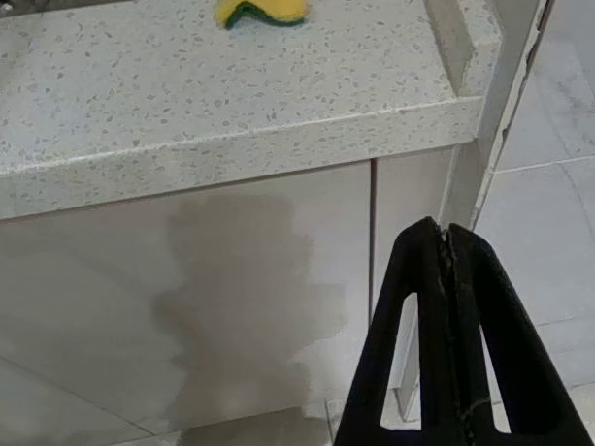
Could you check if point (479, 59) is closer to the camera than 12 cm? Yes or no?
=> No.
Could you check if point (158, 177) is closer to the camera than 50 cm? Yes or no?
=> Yes.
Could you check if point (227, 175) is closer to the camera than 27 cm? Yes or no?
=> No.
